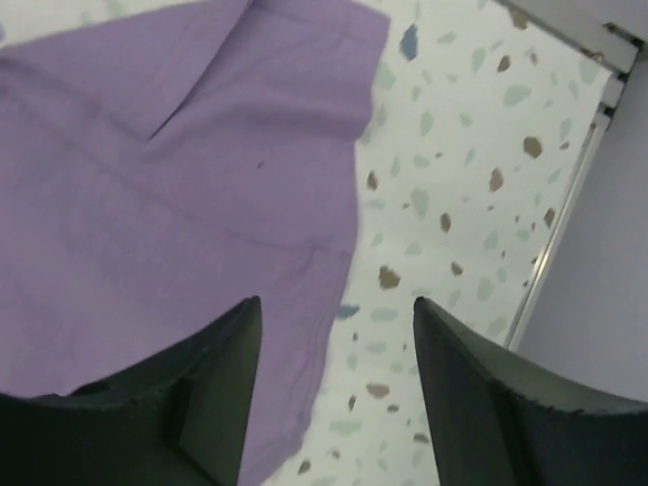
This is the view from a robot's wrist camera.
Distance between the point at 557,234 and the surface at 145,150 please
Use metres. No need to be exact. About 0.33 m.
Estimate the depth separation of the surface at 522,230 relative to the surface at 215,328. Use metres. No need to be exact. Looks like 0.23 m.
For the log: distance between the surface at 581,42 and the surface at 215,328, in metres? No need to be exact. Just about 0.37 m.
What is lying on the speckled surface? A purple cloth
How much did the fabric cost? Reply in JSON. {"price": null, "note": "can't tell from the photo"}
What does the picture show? A purple cloth lies on a white speckled surface, with two dark gripper fingers in the foreground and a plain grey area beyond the surface's edge.
Looking at this photo, what's the depth of the point at 557,234, in metres? No need to be exact. The camera is 0.37 m from the point at 557,234.
